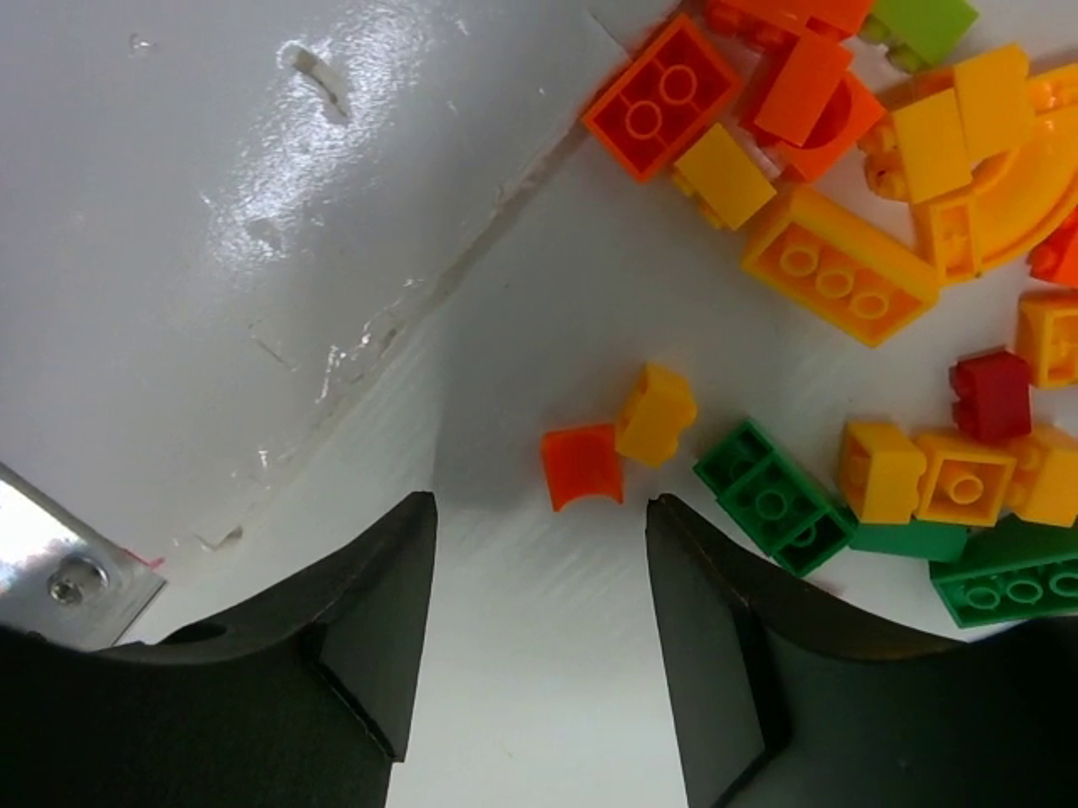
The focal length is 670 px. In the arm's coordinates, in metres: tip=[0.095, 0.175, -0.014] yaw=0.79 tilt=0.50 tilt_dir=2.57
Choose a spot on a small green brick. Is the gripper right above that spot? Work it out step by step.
Small green brick: at (1016, 573)
Going straight down, the gripper lands at: (541, 495)
Gap right in the picture ~ 0.102 m
Gap up in the picture ~ -0.008 m
Picture right, in the arm's axes = (cos(yaw), sin(yaw)) = (cos(0.79), sin(0.79)) = (0.704, 0.710)
Picture up, in the arm's axes = (-sin(yaw), cos(yaw)) = (-0.710, 0.704)
Move = gap right * picture right + gap up * picture up = 0.102 * (0.704, 0.710) + (-0.008) * (-0.710, 0.704) = (0.077, 0.067) m
Target = tip + move = (0.095, 0.175) + (0.077, 0.067) = (0.172, 0.242) m
Distance to move = sqrt(0.077**2 + 0.067**2) = 0.102 m
Lined up (within 0.02 m)? 0.102 >= 0.02, so no
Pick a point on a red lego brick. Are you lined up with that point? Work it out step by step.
Red lego brick: at (661, 105)
Going straight down, the gripper lands at: (541, 495)
Gap right in the picture ~ 0.023 m
Gap up in the picture ~ 0.082 m
Picture right, in the arm's axes = (cos(yaw), sin(yaw)) = (cos(0.79), sin(0.79)) = (0.704, 0.710)
Picture up, in the arm's axes = (-sin(yaw), cos(yaw)) = (-0.710, 0.704)
Move = gap right * picture right + gap up * picture up = 0.023 * (0.704, 0.710) + 0.082 * (-0.710, 0.704) = (-0.042, 0.074) m
Target = tip + move = (0.095, 0.175) + (-0.042, 0.074) = (0.053, 0.249) m
Distance to move = sqrt((-0.042)**2 + 0.074**2) = 0.085 m
Lined up (within 0.02 m)? 0.085 >= 0.02, so no
